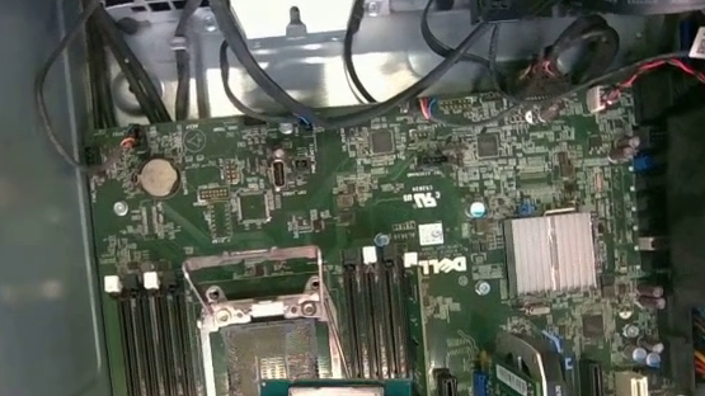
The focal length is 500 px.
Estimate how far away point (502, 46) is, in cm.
28.7
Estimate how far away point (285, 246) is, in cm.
28.0
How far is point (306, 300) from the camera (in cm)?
27.5
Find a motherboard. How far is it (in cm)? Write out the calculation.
Position in the image: (463, 260)
Endpoints: (107, 347), (662, 298)
Span in the image = sqrt((662 - 107)^2 + (347 - 298)^2) = 557 px
True span: about 30.9 cm
Distance = focal length * true span / span in the image = 500 * 30.9 / 557 = 27.7 cm
